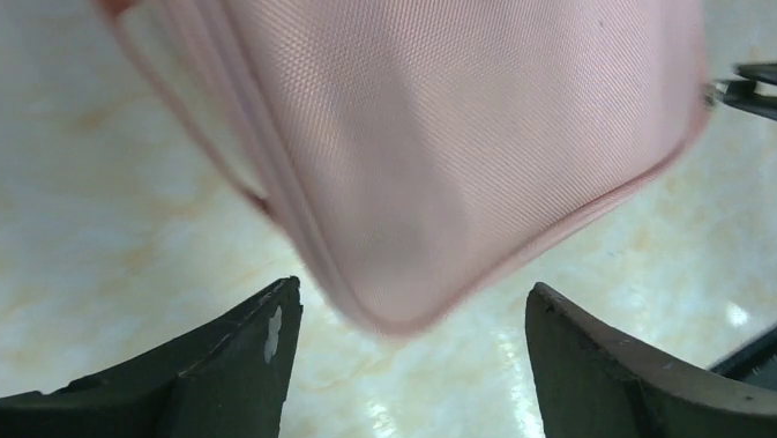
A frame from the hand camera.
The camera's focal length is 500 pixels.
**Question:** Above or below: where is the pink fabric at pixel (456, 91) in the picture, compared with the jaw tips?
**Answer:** Above

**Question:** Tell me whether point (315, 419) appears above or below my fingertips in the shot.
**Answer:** Below

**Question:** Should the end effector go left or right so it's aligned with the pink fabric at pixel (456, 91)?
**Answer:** Right

